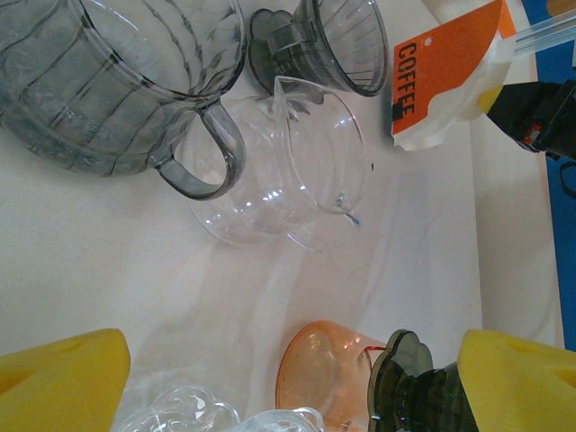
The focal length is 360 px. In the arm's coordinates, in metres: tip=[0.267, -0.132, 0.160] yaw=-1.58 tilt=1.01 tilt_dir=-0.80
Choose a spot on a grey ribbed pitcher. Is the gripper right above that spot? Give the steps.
Grey ribbed pitcher: at (106, 80)
Where the gripper would land: (91, 317)
Gap right in the image ≈ -0.031 m (measured parallel to the ground, though from here the point appears right of the landing spot)
Gap up in the image ≈ 0.091 m
Image right, in the arm's axes = (cos(yaw), sin(yaw)) = (cos(-1.58), sin(-1.58)) = (-0.009, -1.000)
Image up, in the arm's axes = (-sin(yaw), cos(yaw)) = (1.000, -0.009)
Move = gap right × image right + gap up × image up = -0.031 × (-0.009, -1.000) + 0.091 × (1.000, -0.009) = (0.091, 0.030) m
Target = tip + move = (0.267, -0.132) + (0.091, 0.030) = (0.358, -0.102) m
Distance to move = √(0.091² + 0.030²) = 0.096 m
Lined up (within 0.02 m)? 0.096 ≥ 0.02, so no
